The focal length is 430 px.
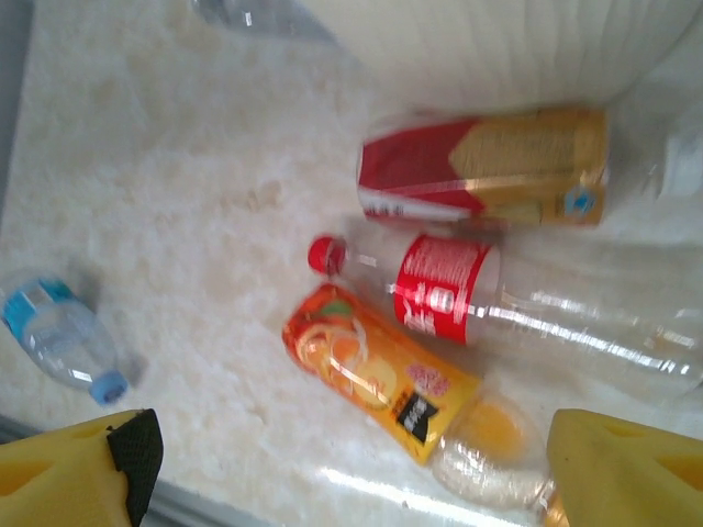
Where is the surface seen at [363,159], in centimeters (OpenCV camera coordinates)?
(0.7, -6.9, 27.5)

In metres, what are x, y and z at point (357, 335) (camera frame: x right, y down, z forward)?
(0.004, 0.042, 0.271)

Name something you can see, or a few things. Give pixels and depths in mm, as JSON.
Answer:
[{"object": "orange bottle", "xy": [385, 368], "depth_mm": 258}]

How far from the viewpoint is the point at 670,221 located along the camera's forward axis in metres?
0.246

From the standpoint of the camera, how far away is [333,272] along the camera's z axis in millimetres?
309

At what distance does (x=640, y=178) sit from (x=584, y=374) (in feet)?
0.402

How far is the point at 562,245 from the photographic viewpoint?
27.2cm

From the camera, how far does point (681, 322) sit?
9.38 inches

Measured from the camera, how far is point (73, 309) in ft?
1.512

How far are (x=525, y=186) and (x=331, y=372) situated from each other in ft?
0.519

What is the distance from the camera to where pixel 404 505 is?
11.82 inches

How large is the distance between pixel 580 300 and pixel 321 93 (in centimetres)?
26.8

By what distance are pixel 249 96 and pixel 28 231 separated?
16.43 inches

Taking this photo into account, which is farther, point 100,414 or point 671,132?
point 100,414

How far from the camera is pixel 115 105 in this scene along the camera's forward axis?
1.754 ft

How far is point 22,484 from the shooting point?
7.1cm

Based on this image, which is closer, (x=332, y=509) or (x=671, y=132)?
(x=671, y=132)

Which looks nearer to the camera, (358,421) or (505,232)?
(505,232)
